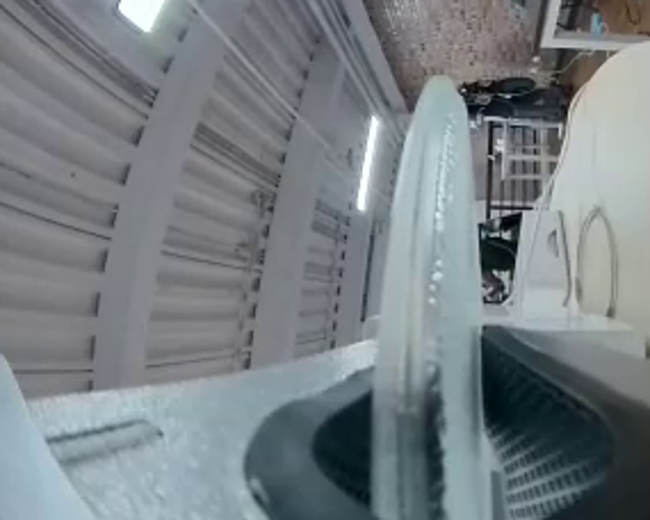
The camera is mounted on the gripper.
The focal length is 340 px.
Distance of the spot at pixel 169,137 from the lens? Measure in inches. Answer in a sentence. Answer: The camera sees the spot at pixel 169,137 at a depth of 75.6 in.
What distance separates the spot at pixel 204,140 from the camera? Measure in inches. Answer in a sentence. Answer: The depth of the spot at pixel 204,140 is 97.7 in.
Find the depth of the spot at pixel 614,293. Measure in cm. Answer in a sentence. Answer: The spot at pixel 614,293 sits 29.5 cm from the camera.
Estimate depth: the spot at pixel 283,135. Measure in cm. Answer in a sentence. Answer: Along the camera's viewing axis, the spot at pixel 283,135 is 328.1 cm out.
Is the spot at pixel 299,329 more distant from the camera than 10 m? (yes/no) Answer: no
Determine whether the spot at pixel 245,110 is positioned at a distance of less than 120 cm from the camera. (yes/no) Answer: no
